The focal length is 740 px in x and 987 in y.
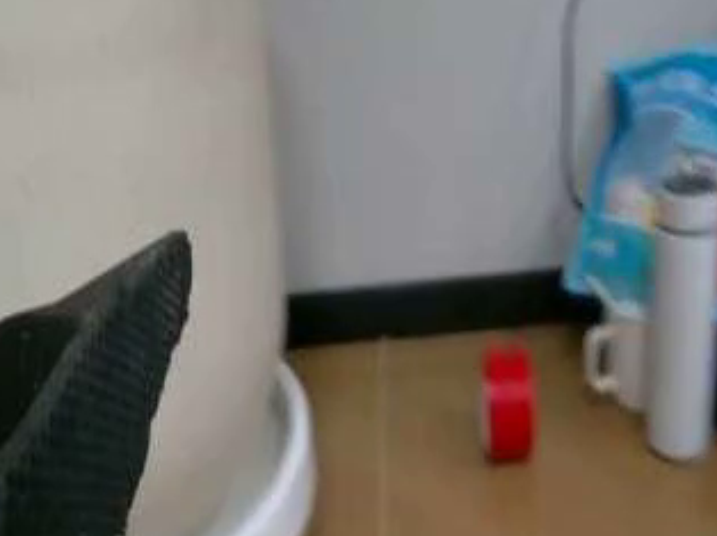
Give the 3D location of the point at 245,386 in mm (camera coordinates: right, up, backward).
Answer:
(-83, -67, -572)

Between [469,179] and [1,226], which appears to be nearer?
[1,226]

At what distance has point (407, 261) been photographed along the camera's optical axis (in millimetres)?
1003

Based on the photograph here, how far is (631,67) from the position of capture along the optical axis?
88.3 cm

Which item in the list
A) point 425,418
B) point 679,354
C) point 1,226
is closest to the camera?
point 1,226

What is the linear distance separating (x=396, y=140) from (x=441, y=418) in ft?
0.91

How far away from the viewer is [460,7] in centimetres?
90.8

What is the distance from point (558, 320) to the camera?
39.39 inches

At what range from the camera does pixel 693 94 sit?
0.82m

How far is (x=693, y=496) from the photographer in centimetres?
71.2

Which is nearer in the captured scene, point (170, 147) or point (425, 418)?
point (170, 147)

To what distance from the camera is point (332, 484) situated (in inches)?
31.34

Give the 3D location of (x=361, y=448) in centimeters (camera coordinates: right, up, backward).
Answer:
(0.7, -15.2, -84.1)

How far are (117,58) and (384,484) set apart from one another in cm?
46.4

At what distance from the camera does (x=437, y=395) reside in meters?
0.91

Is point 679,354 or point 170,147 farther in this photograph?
point 679,354

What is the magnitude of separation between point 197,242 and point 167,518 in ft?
0.49

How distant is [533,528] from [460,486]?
0.295 ft

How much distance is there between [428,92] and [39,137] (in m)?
0.59

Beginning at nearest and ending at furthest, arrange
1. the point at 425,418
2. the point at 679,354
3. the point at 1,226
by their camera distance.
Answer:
the point at 1,226 < the point at 679,354 < the point at 425,418

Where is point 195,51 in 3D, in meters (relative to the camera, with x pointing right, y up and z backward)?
(-0.103, 0.105, -0.483)

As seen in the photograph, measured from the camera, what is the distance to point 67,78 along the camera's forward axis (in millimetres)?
427

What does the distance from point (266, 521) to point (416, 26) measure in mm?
517
